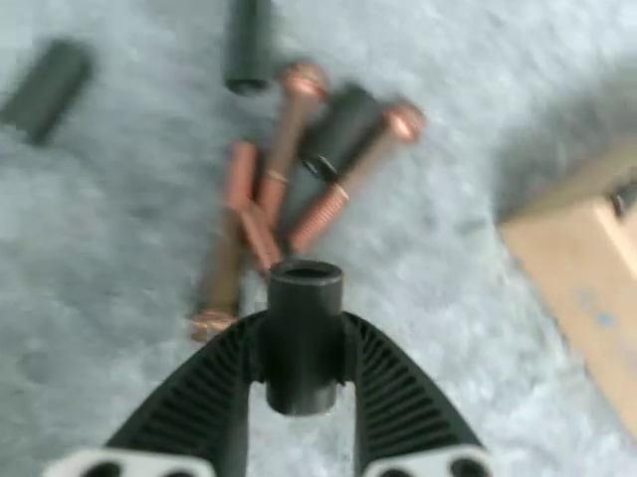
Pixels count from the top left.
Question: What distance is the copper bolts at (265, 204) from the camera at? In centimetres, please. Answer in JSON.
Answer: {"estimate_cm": 16.1}

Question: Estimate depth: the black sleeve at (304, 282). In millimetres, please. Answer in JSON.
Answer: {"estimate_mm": 110}

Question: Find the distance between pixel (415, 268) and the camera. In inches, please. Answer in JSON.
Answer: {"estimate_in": 6.9}

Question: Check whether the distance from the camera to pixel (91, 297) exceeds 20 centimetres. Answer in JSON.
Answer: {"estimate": false}

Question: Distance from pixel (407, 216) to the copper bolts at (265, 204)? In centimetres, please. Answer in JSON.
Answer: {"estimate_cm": 5.7}

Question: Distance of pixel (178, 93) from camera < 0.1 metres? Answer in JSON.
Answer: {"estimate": false}

